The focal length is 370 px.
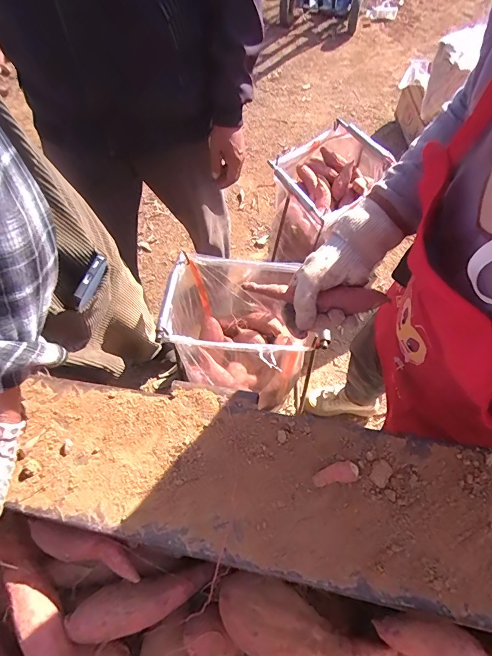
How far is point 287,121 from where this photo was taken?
2069 millimetres

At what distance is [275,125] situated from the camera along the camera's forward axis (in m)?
2.06

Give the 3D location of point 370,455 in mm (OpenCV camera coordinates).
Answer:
(118, 120, 353)

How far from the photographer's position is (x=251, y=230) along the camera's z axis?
165.2 cm

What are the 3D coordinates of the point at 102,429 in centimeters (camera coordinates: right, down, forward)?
(-15.4, 10.9, 40.1)

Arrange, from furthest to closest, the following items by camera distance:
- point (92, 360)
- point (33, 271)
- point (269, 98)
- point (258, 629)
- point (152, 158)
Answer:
point (269, 98), point (152, 158), point (92, 360), point (258, 629), point (33, 271)

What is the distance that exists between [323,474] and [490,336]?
18.4 centimetres

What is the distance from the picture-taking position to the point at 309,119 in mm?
2099

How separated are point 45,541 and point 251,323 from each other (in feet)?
2.21

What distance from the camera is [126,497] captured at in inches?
14.18

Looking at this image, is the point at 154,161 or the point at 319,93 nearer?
the point at 154,161

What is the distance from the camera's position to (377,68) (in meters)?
2.34

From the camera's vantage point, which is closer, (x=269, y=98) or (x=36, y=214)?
(x=36, y=214)

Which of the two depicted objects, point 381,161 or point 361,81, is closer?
point 381,161

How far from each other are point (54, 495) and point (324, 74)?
2.77 metres

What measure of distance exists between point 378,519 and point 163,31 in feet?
3.09

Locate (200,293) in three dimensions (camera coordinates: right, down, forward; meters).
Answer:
(-0.109, -0.083, 0.890)

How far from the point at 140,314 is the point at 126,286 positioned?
0.10 metres

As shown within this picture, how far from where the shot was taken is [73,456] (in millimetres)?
388

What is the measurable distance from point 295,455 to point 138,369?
0.98 metres

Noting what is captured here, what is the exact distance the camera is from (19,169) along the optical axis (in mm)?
311

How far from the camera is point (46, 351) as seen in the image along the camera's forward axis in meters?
0.34

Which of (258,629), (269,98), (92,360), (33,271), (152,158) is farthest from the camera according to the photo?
(269,98)
